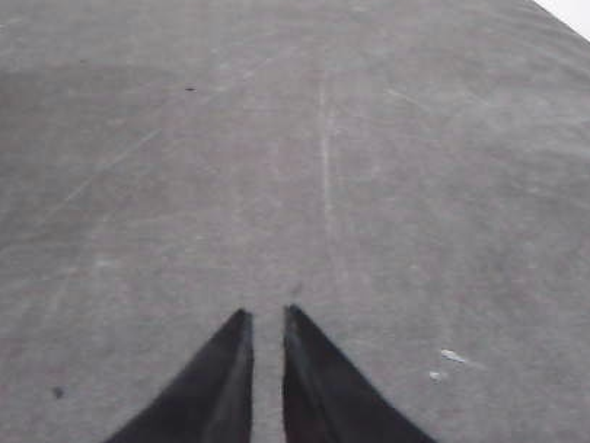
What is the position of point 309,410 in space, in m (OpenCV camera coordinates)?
(0.002, 0.025, 0.091)

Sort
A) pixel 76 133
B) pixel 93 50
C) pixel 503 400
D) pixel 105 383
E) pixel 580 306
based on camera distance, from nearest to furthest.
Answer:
pixel 105 383 < pixel 503 400 < pixel 580 306 < pixel 76 133 < pixel 93 50

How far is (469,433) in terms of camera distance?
252 mm

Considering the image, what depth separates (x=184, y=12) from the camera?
21.81 inches

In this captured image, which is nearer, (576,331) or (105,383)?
(105,383)

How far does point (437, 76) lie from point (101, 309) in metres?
0.34

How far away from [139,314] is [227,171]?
11.7 centimetres

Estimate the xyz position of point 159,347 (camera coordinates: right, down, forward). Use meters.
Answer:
(-0.054, 0.050, 0.264)

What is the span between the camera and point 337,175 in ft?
1.24

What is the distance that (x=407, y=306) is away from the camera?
11.85 inches

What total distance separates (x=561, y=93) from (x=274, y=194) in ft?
0.92

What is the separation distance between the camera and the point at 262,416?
0.807ft

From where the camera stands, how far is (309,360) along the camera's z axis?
4.05 inches

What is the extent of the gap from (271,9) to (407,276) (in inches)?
13.99

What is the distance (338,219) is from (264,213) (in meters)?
0.04

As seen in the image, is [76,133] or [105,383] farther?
[76,133]

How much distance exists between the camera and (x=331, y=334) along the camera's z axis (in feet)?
0.93

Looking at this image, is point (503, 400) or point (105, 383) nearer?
point (105, 383)

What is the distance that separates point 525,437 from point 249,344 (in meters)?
0.18

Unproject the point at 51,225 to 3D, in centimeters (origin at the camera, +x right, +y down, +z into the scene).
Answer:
(-11.6, 0.2, 31.2)

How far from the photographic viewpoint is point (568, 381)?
0.28 m

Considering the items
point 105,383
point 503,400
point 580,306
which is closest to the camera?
point 105,383

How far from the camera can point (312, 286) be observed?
0.30 m
